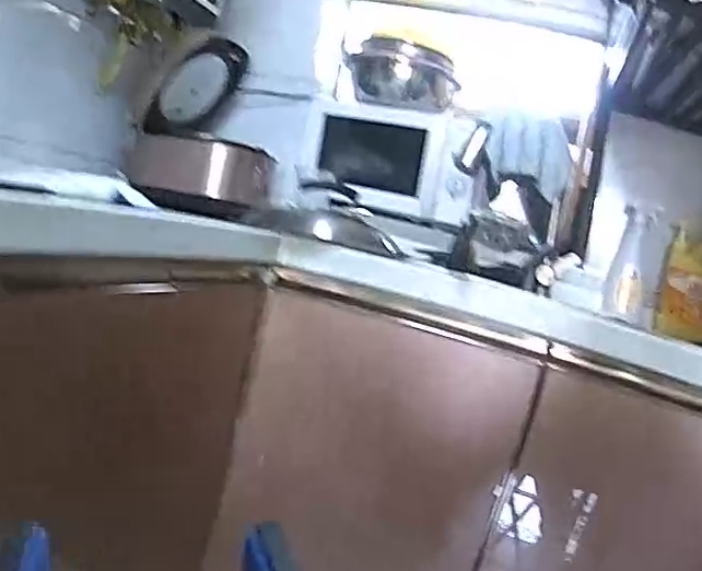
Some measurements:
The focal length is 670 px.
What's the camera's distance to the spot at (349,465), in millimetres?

Around 1033 millimetres

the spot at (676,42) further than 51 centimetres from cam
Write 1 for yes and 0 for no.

1

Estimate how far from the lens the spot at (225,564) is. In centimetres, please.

Around 108.5 centimetres

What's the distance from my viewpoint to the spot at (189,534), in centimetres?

Around 99.7 centimetres

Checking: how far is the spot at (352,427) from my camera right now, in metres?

Around 1.032 metres

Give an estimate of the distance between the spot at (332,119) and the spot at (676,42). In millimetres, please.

Around 851 millimetres

